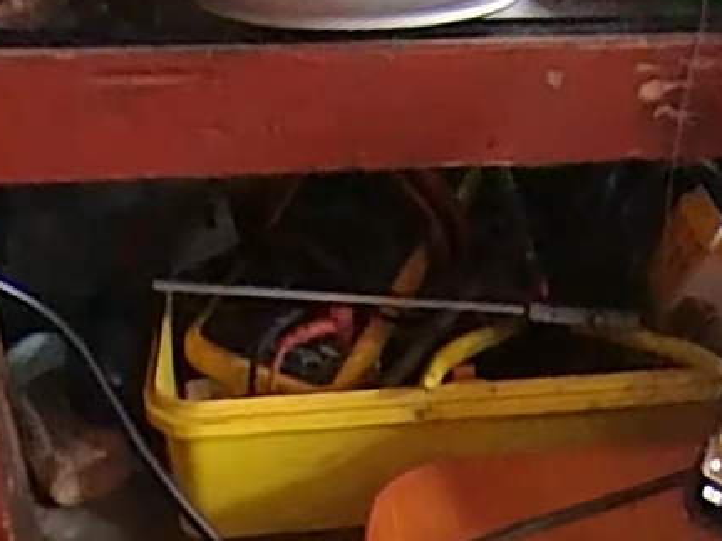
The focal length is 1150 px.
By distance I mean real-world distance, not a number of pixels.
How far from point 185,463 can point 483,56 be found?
0.724ft

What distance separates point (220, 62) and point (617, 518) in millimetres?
216

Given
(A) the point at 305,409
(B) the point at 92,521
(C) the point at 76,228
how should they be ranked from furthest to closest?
(C) the point at 76,228 → (B) the point at 92,521 → (A) the point at 305,409

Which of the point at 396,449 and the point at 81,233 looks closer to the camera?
the point at 396,449

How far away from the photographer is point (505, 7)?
429mm

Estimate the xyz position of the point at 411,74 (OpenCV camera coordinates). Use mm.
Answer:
(19, -73, 423)

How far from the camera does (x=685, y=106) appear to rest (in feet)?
1.410

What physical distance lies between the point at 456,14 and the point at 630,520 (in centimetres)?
19.2

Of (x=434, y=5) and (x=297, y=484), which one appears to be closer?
(x=434, y=5)

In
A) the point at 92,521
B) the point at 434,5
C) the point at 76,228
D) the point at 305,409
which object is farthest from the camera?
the point at 76,228

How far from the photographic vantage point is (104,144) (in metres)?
0.410

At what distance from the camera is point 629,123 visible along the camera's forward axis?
430mm

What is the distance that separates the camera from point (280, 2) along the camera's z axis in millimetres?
386

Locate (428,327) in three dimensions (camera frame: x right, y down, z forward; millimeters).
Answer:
(34, 28, 575)

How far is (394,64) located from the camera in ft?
1.377

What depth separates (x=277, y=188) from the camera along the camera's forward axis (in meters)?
0.573

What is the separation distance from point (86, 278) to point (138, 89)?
298mm

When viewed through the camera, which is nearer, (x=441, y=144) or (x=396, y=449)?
(x=441, y=144)

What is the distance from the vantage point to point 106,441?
1.785ft

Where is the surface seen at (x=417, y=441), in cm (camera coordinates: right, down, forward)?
(2.5, 7.5, 50.6)

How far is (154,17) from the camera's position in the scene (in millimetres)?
447

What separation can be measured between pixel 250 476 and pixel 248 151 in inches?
6.66

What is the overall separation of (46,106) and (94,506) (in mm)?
230
